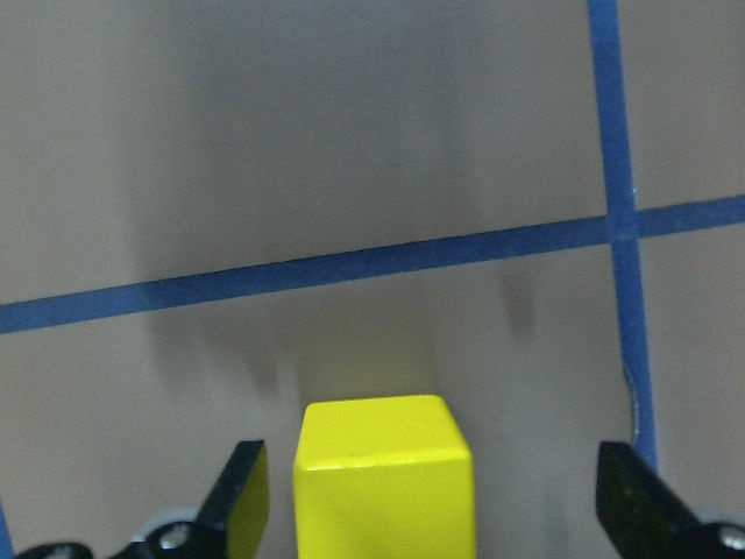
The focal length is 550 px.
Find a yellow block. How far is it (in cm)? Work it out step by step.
Position in the image: (384, 465)
Edge pixels: (293, 476), (472, 476)
Size in the image = 472 − 293 = 179 px
Physical size ≈ 5.0 cm
Distance from the camera = focal length × physical size ÷ size in the image = 550 × 5.0 ÷ 179 = 15.4 cm
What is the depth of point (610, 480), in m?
0.126
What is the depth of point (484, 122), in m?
0.192
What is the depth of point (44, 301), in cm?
19.3
